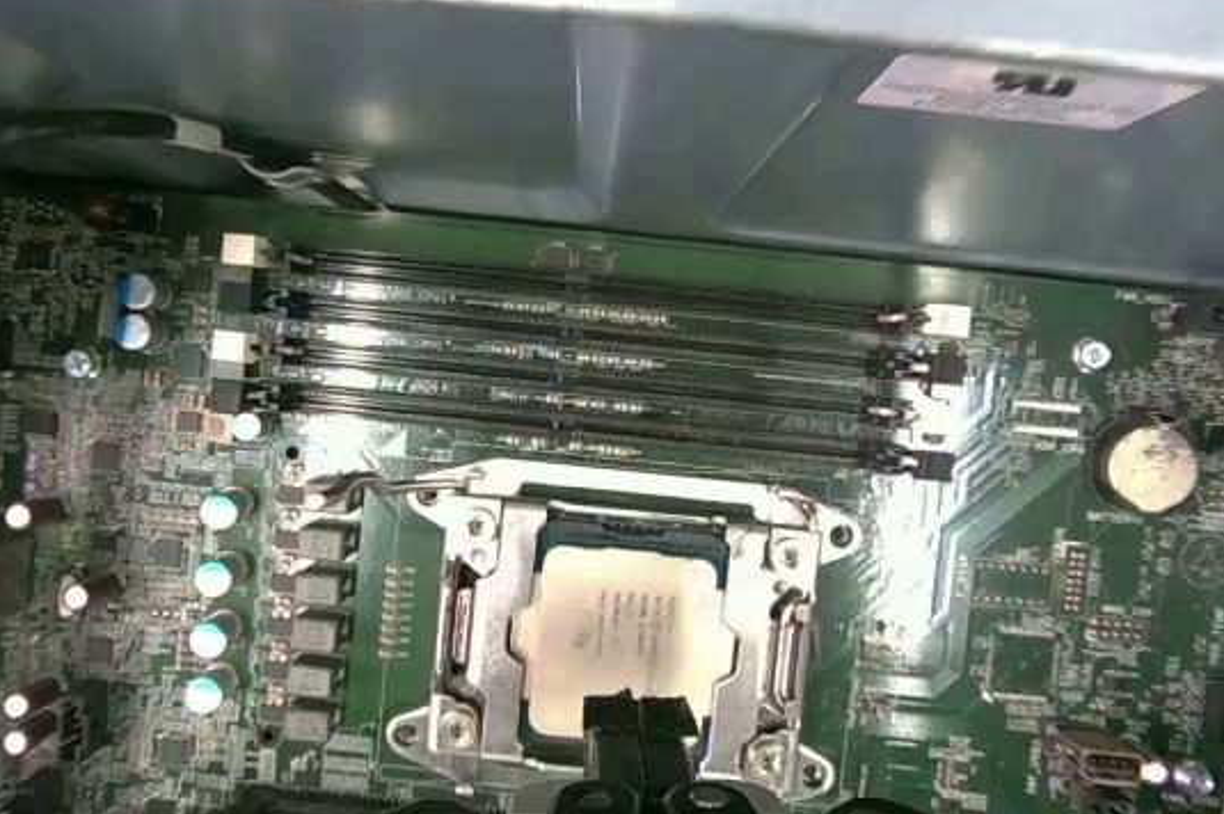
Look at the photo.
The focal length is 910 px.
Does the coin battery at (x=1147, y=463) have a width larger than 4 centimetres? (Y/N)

N

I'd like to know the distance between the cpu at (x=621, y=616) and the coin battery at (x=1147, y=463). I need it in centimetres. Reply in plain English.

distance from the cpu at (x=621, y=616) to the coin battery at (x=1147, y=463) is roughly 12.3 centimetres

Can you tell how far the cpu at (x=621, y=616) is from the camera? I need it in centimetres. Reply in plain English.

From where the picture was taken, the cpu at (x=621, y=616) is about 20.1 centimetres away.

